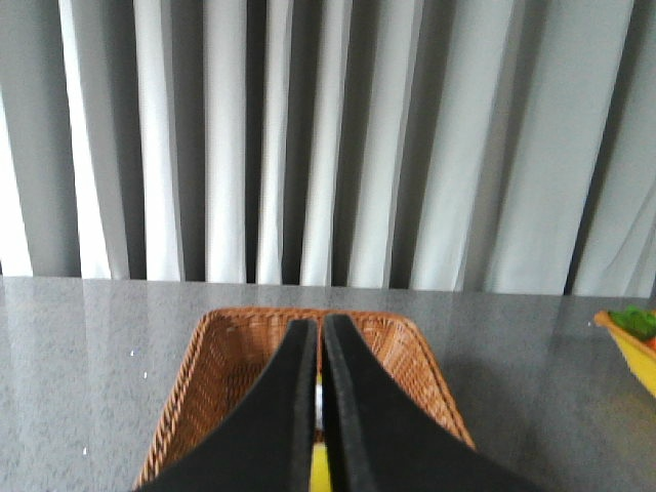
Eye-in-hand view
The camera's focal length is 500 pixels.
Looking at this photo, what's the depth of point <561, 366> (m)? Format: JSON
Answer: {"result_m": 0.632}
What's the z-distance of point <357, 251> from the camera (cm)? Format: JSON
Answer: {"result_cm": 78.2}
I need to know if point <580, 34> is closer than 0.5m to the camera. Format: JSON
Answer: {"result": false}
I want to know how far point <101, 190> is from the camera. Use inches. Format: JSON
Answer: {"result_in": 28.2}
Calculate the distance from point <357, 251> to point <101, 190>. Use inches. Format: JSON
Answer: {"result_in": 15.1}
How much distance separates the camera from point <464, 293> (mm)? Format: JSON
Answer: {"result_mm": 813}
